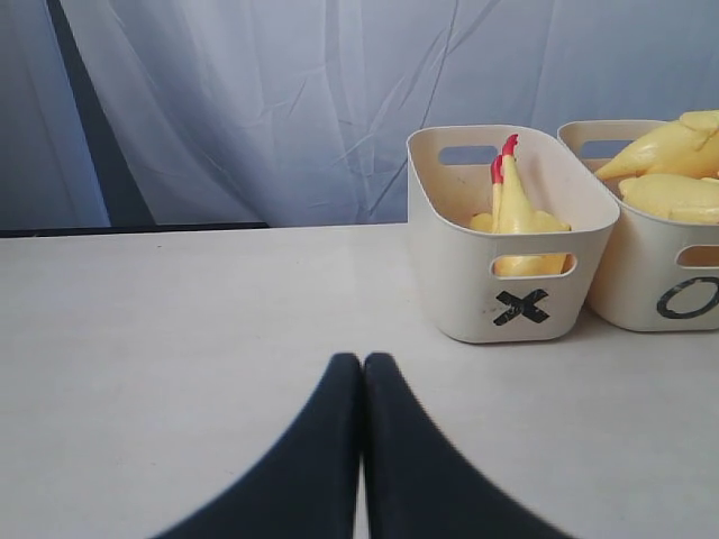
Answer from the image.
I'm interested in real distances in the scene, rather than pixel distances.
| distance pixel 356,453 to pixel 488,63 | 0.78m. |
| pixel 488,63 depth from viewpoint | 0.79m. |
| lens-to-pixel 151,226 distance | 1.07m. |
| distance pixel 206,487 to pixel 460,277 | 0.28m. |
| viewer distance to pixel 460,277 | 0.52m. |
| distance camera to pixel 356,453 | 0.09m. |
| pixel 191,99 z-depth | 0.85m. |
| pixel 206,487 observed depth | 0.43m. |
